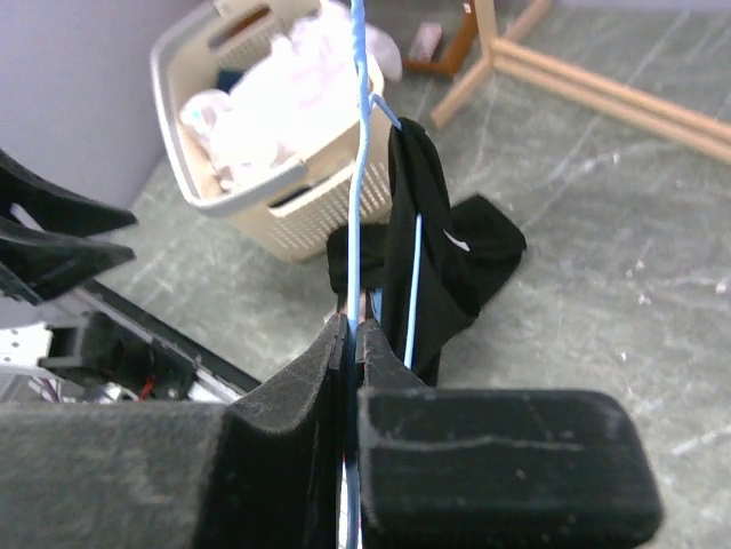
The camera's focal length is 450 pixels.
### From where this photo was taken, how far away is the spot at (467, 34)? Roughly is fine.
around 0.70m

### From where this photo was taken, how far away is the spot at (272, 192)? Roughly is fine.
around 0.49m

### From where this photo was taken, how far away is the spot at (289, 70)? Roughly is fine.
around 0.58m

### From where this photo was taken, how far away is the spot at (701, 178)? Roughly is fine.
around 0.52m

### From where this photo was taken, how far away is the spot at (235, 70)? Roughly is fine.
around 0.71m

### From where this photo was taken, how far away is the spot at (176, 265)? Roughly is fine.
around 0.75m

